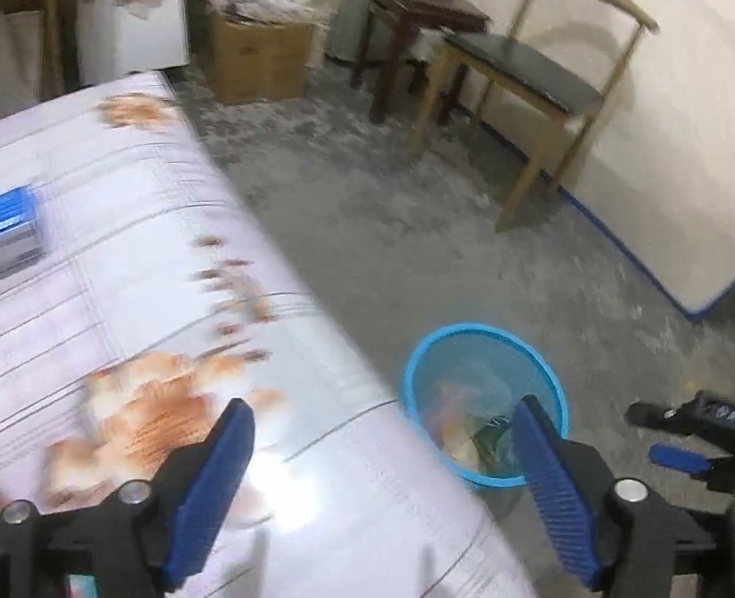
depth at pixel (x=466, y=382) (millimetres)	717
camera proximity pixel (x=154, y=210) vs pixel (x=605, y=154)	pixel (x=154, y=210)
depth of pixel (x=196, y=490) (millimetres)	76
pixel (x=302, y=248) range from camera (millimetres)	977
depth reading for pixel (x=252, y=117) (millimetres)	1275
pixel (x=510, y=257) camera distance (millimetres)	1125
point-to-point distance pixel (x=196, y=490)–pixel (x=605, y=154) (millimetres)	1504
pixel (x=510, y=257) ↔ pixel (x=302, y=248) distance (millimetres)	540
